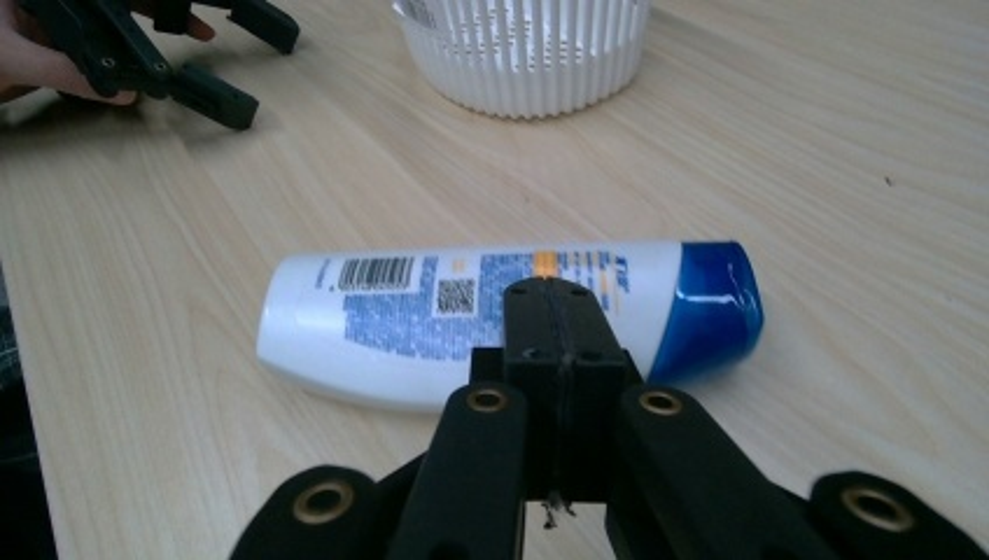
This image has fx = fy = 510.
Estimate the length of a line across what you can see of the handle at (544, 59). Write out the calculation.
Physical size ≈ 12.4 cm
Edge pixels: (414, 59), (640, 59)
Size in pixels = 640 - 414 = 226 px
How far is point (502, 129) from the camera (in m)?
0.275
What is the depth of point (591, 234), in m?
0.225
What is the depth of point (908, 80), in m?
0.260
